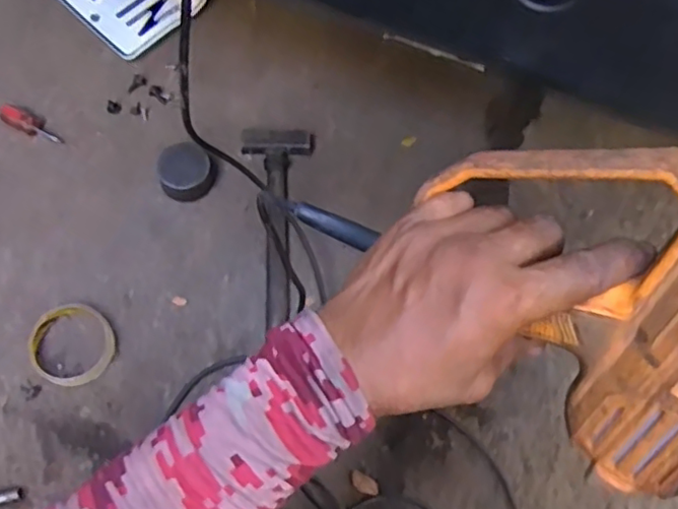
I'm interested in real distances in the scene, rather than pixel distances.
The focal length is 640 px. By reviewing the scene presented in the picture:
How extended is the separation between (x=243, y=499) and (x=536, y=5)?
256 millimetres

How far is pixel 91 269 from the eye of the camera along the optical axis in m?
0.700

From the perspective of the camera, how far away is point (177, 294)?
701mm

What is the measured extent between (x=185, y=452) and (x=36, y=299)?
1.608 ft

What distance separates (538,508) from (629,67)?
48.2cm

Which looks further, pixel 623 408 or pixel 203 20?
pixel 203 20

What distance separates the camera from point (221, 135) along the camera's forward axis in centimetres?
74.2

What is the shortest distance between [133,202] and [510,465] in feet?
1.661

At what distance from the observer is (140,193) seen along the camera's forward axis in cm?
73.7

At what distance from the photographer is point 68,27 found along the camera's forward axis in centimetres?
81.2

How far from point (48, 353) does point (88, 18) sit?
429 mm

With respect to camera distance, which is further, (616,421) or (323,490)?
(323,490)

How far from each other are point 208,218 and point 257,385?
46.5cm

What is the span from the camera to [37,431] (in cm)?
64.9

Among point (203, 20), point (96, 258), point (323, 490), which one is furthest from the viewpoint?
point (203, 20)

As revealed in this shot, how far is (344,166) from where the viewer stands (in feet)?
2.495

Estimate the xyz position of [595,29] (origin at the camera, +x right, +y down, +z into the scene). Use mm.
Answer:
(114, -100, 298)

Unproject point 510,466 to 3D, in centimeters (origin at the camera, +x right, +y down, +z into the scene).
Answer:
(17.6, 22.0, 65.8)

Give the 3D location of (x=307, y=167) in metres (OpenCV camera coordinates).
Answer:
(-0.039, -0.102, 0.756)

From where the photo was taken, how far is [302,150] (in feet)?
2.506

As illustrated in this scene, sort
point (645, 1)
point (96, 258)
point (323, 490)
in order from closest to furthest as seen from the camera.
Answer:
point (645, 1) → point (323, 490) → point (96, 258)

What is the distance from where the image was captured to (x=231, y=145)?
29.30 inches

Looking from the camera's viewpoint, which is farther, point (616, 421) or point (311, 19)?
point (311, 19)
